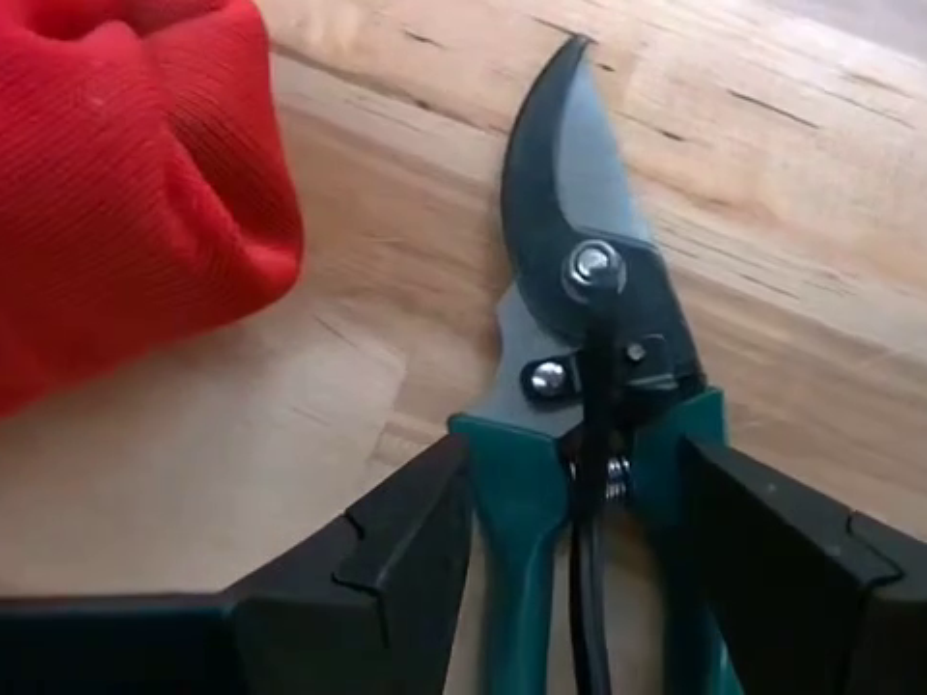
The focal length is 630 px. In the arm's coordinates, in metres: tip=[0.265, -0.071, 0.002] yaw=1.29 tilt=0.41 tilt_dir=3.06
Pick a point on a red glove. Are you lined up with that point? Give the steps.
Red glove: pixel (101, 221)
Spot straight below the gripper: (590, 453)
Gap right in the image: about -0.062 m
Gap up in the image: about 0.033 m
Image right, in the arm's axes = (cos(yaw), sin(yaw)) = (cos(1.29), sin(1.29)) = (0.277, 0.961)
Image up, in the arm's axes = (-sin(yaw), cos(yaw)) = (-0.961, 0.277)
Move = gap right * image right + gap up * image up = -0.062 * (0.277, 0.961) + 0.033 * (-0.961, 0.277) = (-0.049, -0.050) m
Target = tip + move = (0.265, -0.071) + (-0.049, -0.050) = (0.216, -0.121) m
Distance to move = sqrt((-0.049)^2 + (-0.050)^2) = 0.070 m
Lined up (within 0.02 m)? 0.070 >= 0.02, so no
